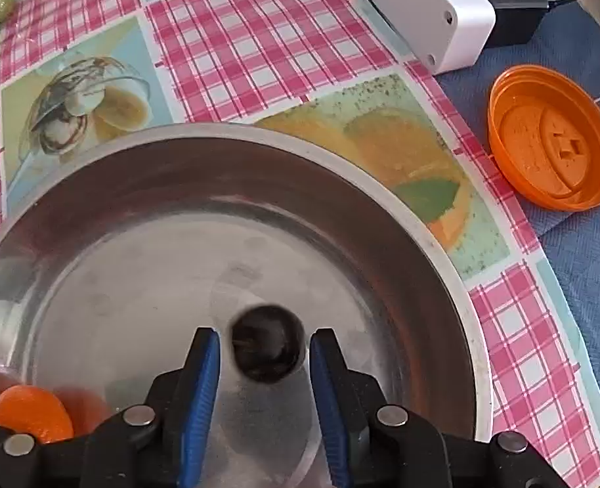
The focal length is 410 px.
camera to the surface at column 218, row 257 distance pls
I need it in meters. 0.174
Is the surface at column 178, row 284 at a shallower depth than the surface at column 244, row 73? Yes.
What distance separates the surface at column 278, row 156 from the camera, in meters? 0.157
